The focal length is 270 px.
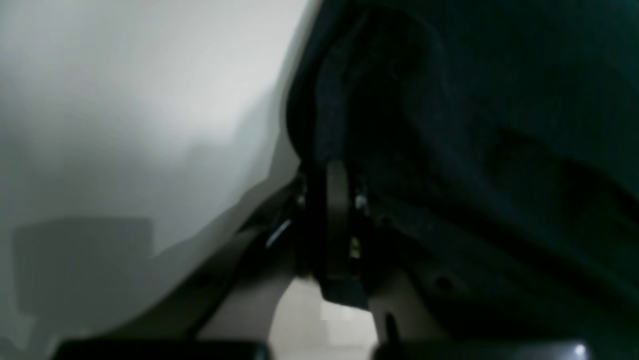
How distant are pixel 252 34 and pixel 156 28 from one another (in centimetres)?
3.7

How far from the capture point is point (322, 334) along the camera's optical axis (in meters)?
0.116

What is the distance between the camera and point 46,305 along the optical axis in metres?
0.098

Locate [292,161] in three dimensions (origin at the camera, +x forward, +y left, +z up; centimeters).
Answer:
(11.0, 1.3, 0.9)

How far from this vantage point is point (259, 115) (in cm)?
11.1

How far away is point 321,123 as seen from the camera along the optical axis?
107mm

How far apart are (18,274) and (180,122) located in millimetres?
81

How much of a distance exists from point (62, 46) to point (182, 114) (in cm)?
5.0

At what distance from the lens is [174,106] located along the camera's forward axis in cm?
10.7

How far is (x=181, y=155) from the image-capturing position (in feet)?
0.350

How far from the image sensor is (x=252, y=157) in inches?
4.36

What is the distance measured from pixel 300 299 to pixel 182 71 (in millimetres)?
104

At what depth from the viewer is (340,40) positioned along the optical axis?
10.8 centimetres

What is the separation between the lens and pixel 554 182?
0.129m

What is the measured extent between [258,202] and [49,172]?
0.255 feet

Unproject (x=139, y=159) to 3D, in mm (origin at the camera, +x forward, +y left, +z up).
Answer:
(104, 72, 9)

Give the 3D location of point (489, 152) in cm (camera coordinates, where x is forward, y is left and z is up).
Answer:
(12.6, -7.7, 1.4)

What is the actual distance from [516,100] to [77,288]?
0.661 ft
